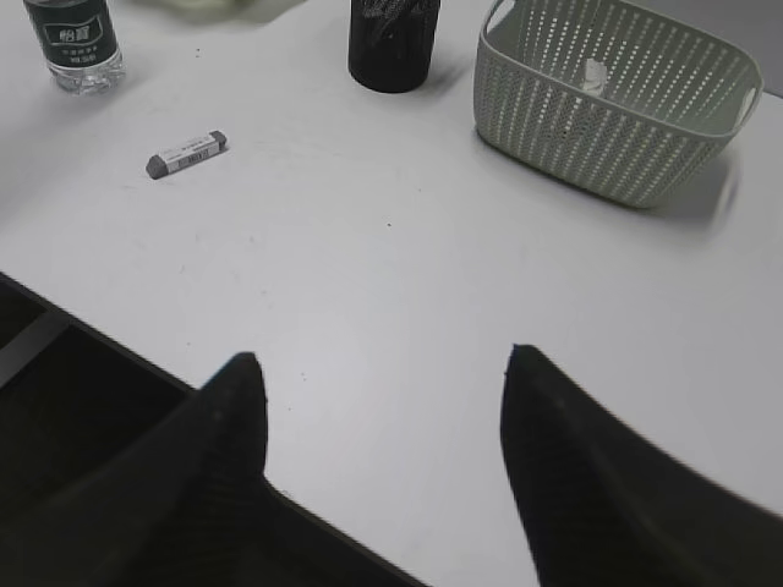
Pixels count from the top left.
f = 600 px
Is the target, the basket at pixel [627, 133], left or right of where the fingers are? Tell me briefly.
Right, I think.
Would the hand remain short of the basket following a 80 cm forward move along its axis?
No.
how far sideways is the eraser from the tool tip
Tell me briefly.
For the eraser: 15.7 cm to the left.
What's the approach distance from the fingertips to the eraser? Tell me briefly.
About 34.9 cm along the axis.
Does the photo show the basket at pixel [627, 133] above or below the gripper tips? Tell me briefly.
The basket at pixel [627, 133] appears above the gripper tips in the photo.
